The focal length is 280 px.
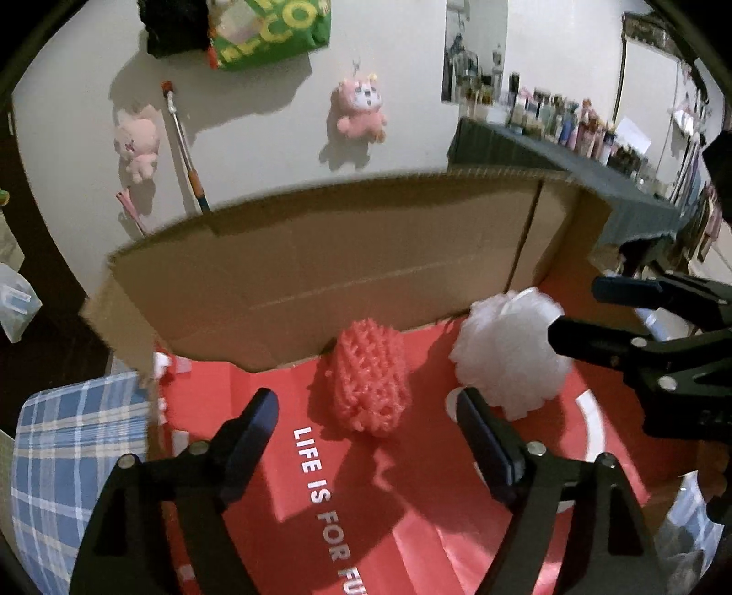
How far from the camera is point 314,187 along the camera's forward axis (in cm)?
12.1

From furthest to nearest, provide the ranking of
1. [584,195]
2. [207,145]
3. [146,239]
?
1. [207,145]
2. [584,195]
3. [146,239]

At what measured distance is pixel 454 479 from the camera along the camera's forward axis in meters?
0.157

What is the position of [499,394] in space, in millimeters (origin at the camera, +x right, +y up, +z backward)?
(88, -51, -168)

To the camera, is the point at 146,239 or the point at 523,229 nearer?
the point at 146,239

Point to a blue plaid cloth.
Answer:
(68, 457)

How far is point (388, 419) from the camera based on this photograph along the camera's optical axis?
0.147 metres

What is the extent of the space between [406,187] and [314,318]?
10.3 centimetres

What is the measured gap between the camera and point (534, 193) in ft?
0.530

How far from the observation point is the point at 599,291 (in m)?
0.142

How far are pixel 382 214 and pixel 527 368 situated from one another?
0.126m

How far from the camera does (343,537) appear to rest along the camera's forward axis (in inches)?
5.29

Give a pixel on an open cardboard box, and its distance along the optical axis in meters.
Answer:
(320, 274), 0.163 meters

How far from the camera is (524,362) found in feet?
0.501

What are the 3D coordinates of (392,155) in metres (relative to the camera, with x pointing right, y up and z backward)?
(0.100, 0.625, -0.953)

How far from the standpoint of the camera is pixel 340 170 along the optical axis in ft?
3.103

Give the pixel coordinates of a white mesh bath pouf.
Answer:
(508, 347)

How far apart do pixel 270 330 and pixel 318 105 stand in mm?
908

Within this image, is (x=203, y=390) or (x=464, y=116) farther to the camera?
(x=464, y=116)

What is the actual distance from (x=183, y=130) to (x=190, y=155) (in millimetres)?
102

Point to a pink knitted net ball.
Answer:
[370,380]
